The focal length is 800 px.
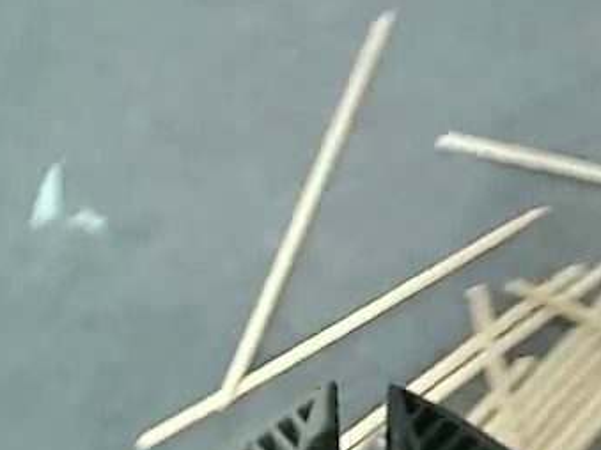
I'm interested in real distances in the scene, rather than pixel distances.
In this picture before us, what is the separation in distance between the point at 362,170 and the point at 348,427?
95mm

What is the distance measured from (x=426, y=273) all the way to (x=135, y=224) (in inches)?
4.22

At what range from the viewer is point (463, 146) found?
0.30m

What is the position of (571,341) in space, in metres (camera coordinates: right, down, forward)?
(0.104, 0.044, 0.298)

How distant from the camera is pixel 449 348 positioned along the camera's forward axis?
0.969ft

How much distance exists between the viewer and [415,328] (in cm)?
29.7

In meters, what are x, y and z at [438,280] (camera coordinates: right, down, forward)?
(0.052, 0.021, 0.300)

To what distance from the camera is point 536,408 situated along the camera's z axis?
0.29 m

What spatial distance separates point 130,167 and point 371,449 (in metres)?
0.13

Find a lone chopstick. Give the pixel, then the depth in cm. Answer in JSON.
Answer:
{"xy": [304, 215], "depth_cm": 30.0}

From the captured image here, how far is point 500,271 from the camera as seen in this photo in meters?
0.30

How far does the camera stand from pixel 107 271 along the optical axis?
0.29 meters

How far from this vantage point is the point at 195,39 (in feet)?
1.00

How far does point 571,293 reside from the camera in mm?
301

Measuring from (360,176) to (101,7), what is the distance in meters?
0.11
